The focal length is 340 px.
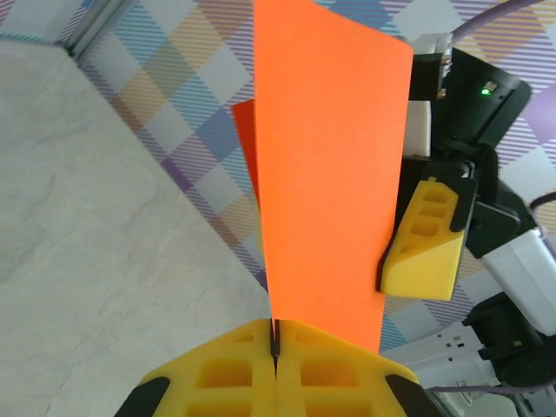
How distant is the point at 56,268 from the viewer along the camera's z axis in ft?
1.355

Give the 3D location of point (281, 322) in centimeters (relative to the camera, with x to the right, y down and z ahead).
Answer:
(0.2, 2.8, 8.6)

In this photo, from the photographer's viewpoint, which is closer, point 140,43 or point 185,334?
point 185,334

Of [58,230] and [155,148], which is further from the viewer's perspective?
[155,148]

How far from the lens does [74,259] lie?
0.438 m

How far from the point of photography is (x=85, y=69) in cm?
75.4

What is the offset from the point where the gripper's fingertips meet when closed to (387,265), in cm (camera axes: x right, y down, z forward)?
(4.6, -1.2, 4.7)

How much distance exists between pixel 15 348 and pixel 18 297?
0.054 m

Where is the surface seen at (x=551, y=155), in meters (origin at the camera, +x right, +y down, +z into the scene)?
(0.505, -0.099, 0.612)

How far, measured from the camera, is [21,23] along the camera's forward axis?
23.09 inches

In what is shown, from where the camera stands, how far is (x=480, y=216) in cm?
26.2

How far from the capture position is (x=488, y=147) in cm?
25.4

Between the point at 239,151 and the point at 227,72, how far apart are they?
0.165 m

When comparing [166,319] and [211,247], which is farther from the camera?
[211,247]

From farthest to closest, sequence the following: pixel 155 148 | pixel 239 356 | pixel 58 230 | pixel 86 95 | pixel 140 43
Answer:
pixel 155 148
pixel 140 43
pixel 86 95
pixel 58 230
pixel 239 356

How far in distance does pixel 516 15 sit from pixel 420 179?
22.99 inches

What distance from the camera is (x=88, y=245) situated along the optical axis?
0.466m

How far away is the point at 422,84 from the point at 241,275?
1.963 ft

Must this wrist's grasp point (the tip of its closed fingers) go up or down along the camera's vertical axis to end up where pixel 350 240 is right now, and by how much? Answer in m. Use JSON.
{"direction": "up", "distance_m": 0.024}

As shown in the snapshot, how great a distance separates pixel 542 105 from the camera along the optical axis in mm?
589

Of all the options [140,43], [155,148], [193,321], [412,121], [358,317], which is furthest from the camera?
[155,148]

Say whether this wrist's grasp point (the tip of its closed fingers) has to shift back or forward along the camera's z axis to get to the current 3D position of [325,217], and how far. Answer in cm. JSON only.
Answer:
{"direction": "forward", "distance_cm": 2.1}

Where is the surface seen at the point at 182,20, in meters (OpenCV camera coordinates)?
(-0.182, -0.383, 0.684)

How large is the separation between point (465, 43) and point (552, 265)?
43.1 centimetres

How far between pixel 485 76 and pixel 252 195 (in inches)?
23.39

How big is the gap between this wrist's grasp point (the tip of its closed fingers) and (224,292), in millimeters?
572

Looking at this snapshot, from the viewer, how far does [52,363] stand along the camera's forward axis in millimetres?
352
